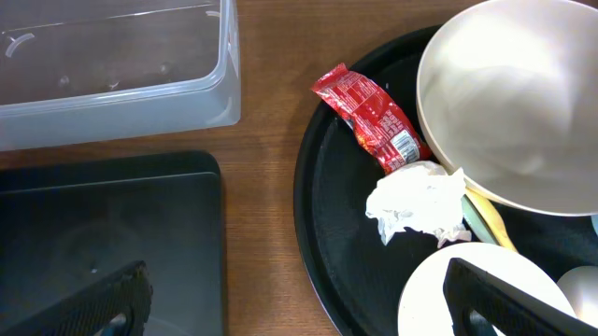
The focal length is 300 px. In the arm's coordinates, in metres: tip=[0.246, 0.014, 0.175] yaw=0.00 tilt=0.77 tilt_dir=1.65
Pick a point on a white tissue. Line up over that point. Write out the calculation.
White tissue: at (414, 200)
Spot straight below the gripper: (313, 269)
Gap right in the picture ≈ 0.083 m
Gap up in the picture ≈ 0.054 m
Picture right, in the arm's axes = (cos(yaw), sin(yaw)) = (cos(0.00), sin(0.00)) = (1.000, 0.000)
Picture up, in the arm's axes = (-sin(yaw), cos(yaw)) = (0.000, 1.000)
Move = gap right · picture right + gap up · picture up = 0.083 · (1.000, 0.000) + 0.054 · (0.000, 1.000) = (0.083, 0.054) m
Target = tip + move = (0.246, 0.014) + (0.083, 0.054) = (0.329, 0.068) m
Length of the move = √(0.083² + 0.054²) = 0.099 m
Already lined up (within 0.02 m)? 0.099 ≥ 0.02, so no
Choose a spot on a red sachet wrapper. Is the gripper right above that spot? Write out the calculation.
Red sachet wrapper: at (362, 103)
Spot straight below the gripper: (313, 269)
Gap right in the picture ≈ 0.046 m
Gap up in the picture ≈ 0.144 m
Picture right, in the arm's axes = (cos(yaw), sin(yaw)) = (cos(0.00), sin(0.00)) = (1.000, 0.000)
Picture up, in the arm's axes = (-sin(yaw), cos(yaw)) = (0.000, 1.000)
Move = gap right · picture right + gap up · picture up = 0.046 · (1.000, 0.000) + 0.144 · (0.000, 1.000) = (0.046, 0.144) m
Target = tip + move = (0.246, 0.014) + (0.046, 0.144) = (0.292, 0.158) m
Length of the move = √(0.046² + 0.144²) = 0.151 m
Lined up (within 0.02 m)? 0.151 ≥ 0.02, so no
